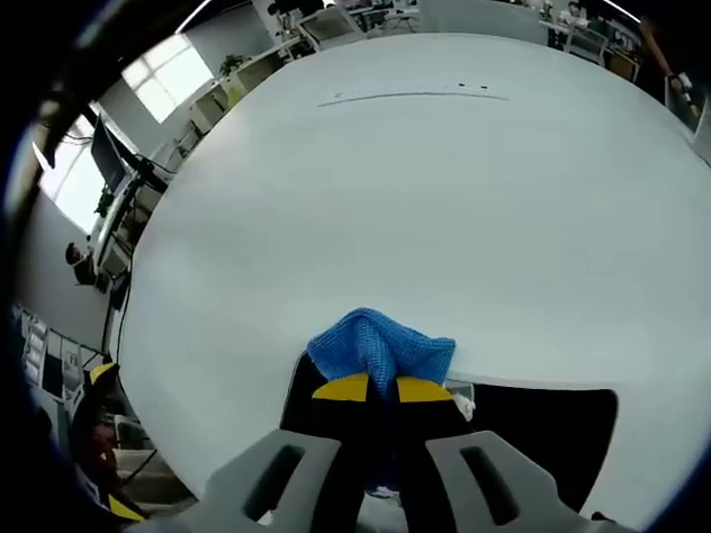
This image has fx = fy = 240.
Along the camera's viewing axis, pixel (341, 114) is 0.29 metres out.
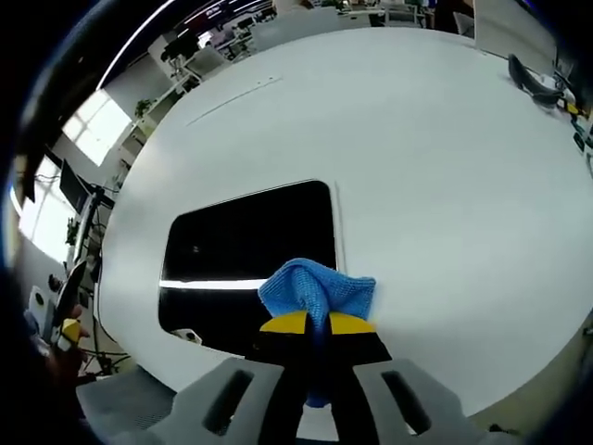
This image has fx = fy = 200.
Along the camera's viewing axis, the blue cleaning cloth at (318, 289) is 0.10 metres out.
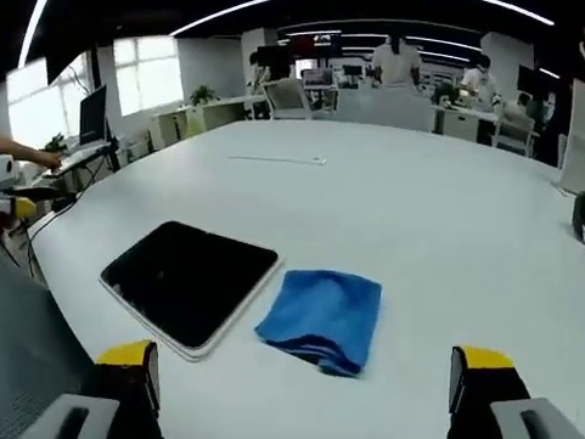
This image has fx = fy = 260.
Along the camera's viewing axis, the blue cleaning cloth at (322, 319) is 0.20 metres out.
